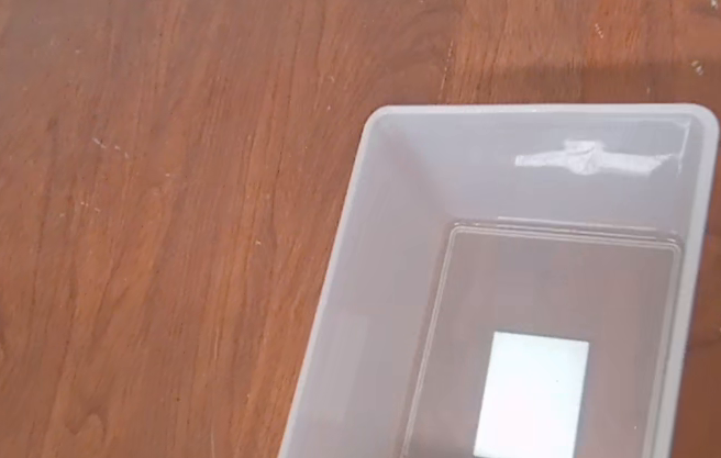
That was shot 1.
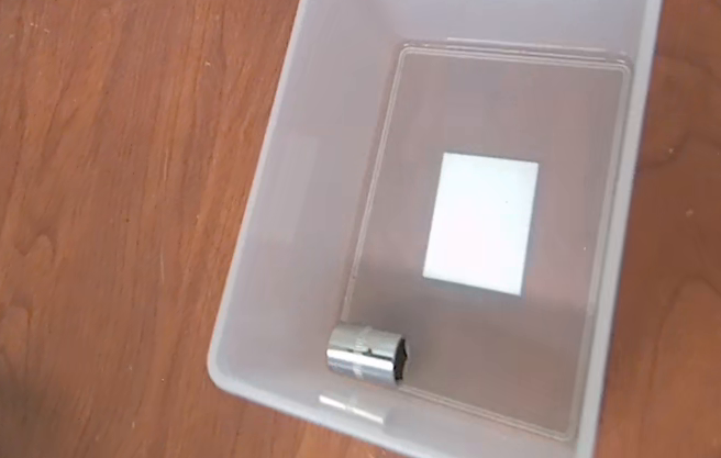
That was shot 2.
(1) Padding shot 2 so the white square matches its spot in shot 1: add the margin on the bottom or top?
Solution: Top.
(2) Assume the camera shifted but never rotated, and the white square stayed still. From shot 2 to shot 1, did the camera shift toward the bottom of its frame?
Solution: No.
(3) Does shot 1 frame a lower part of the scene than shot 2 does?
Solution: No.
